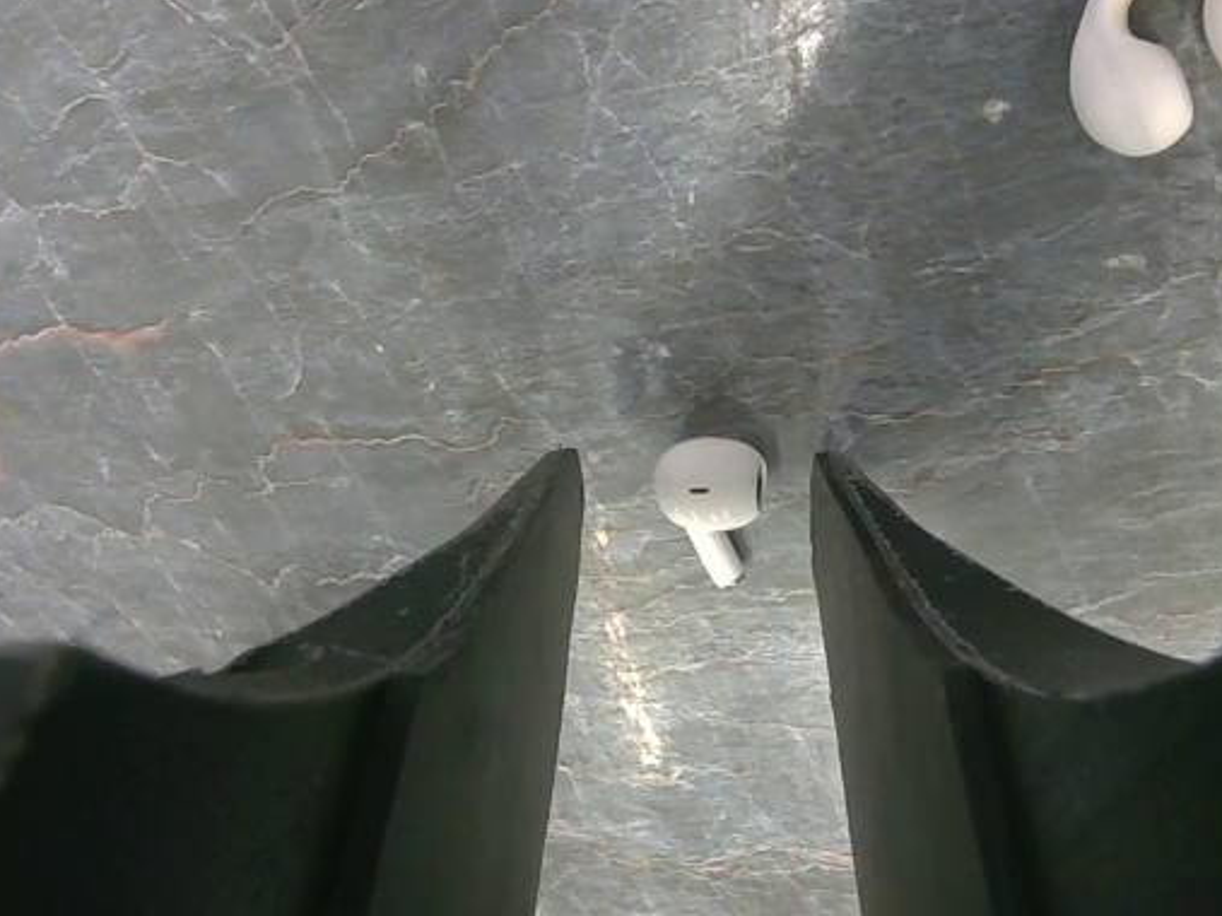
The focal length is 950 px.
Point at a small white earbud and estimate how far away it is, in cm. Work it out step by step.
Location: (709, 480)
Edges: (656, 492), (751, 520)
Span in pixels = sqrt((751 - 656)**2 + (520 - 492)**2) = 99 px
Real span ~ 1.6 cm
Distance = focal length * real span / span in pixels = 950 * 1.6 / 99 = 15.4 cm
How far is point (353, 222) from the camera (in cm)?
16.4
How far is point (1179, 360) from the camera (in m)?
0.126
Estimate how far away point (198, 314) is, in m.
0.189
